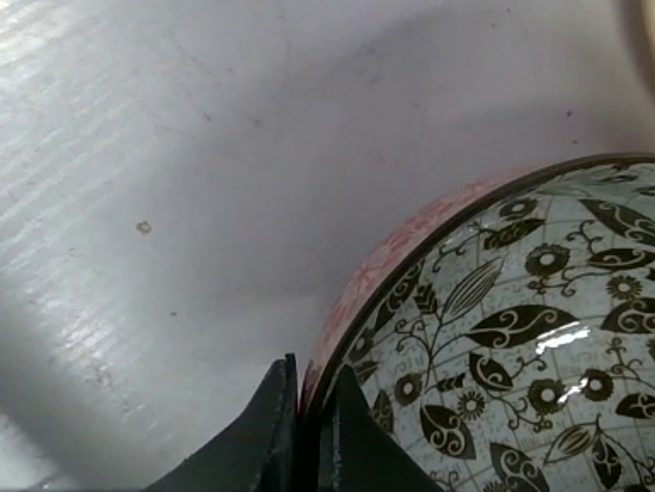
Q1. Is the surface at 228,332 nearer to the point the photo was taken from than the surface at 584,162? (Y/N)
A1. N.

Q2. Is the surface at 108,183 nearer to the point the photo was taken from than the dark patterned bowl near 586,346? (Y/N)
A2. Y.

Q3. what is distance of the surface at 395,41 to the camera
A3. Its depth is about 16 centimeters.

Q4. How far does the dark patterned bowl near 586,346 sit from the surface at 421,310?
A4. roughly 5 centimeters

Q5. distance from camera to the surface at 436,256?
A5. It's about 17 centimeters away.

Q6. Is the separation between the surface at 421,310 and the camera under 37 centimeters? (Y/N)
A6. Y.

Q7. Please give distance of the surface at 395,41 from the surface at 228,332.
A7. They're about 8 centimeters apart.

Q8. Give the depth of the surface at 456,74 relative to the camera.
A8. Approximately 16 centimeters.

